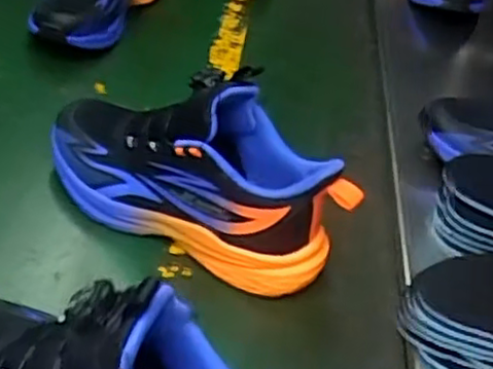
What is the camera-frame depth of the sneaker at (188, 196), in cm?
55.5
